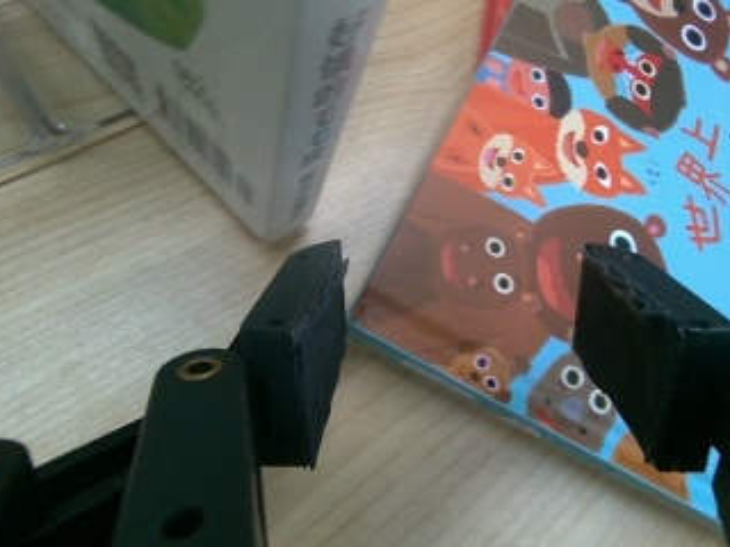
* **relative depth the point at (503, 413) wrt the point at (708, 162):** -3.2 centimeters
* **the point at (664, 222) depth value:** 15.2 centimeters
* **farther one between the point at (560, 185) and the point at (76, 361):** The point at (560, 185)
